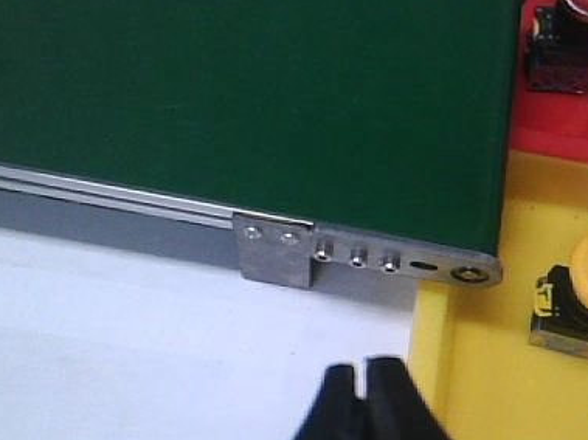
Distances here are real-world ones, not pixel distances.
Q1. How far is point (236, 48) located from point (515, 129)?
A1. 14.3 centimetres

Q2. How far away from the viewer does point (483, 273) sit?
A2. 31.0 centimetres

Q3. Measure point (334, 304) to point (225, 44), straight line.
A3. 13.2 centimetres

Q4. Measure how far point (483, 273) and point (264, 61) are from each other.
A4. 13.5 centimetres

